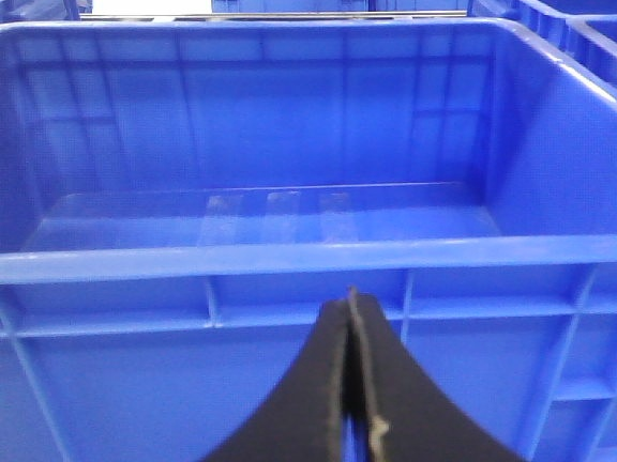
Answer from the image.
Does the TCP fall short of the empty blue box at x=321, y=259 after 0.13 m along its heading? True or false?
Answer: false
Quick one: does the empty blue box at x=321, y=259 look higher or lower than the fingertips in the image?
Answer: higher
